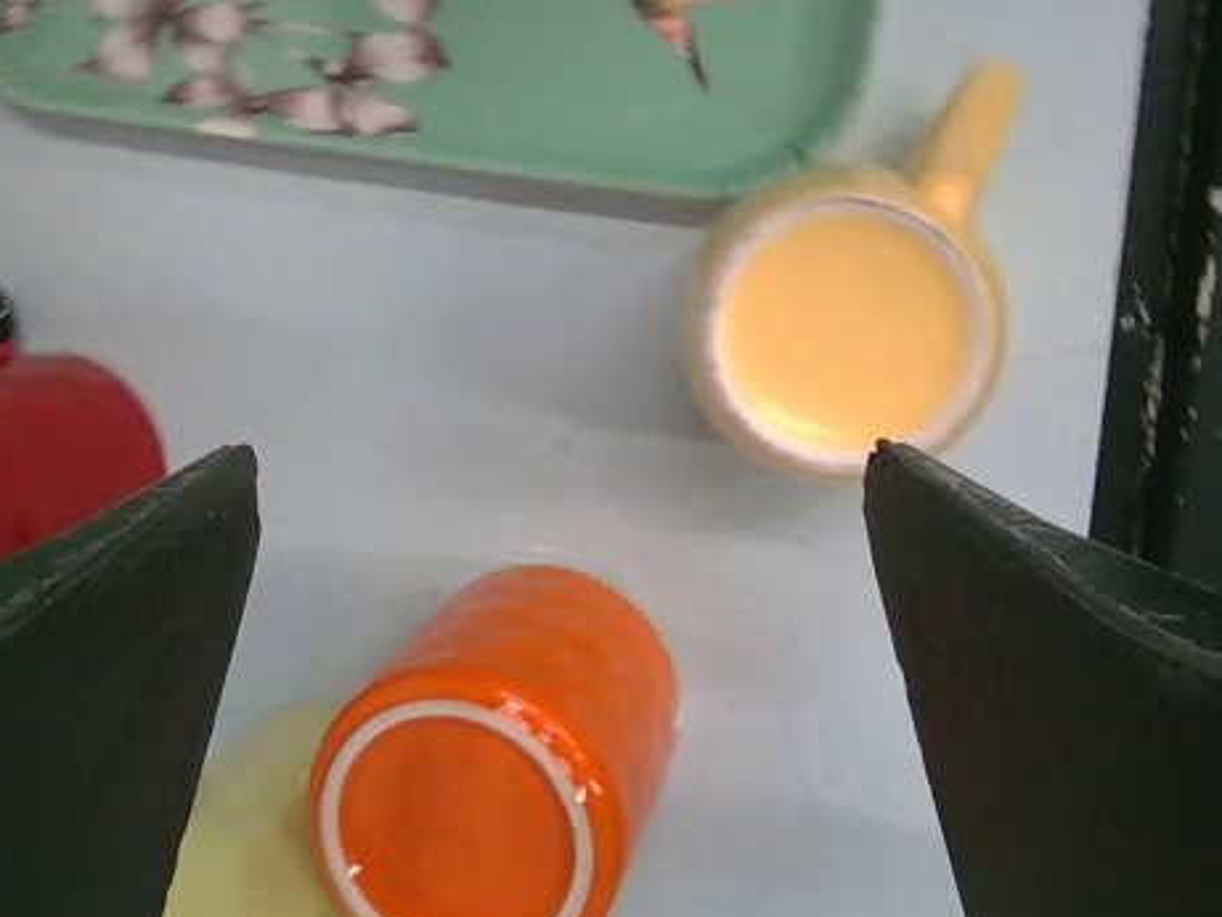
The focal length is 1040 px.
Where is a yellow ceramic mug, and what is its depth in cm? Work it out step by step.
Position in the image: (849, 306)
Opposite edges: (704, 256), (997, 275)
Span in the image = sqrt((997 - 704)^2 + (275 - 256)^2) = 294 px
Physical span ≈ 5.7 cm
Distance = focal length * physical span / span in the image = 1040 * 5.7 / 294 = 20.2 cm
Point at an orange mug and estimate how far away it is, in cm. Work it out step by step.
Position in the image: (486, 783)
Opposite edges: (389, 662), (616, 889)
Span in the image = sqrt((616 - 389)^2 + (889 - 662)^2) = 321 px
Physical span ≈ 7.6 cm
Distance = focal length * physical span / span in the image = 1040 * 7.6 / 321 = 24.6 cm
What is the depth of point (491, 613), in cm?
28.6
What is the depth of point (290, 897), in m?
0.265
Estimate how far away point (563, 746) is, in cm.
24.2
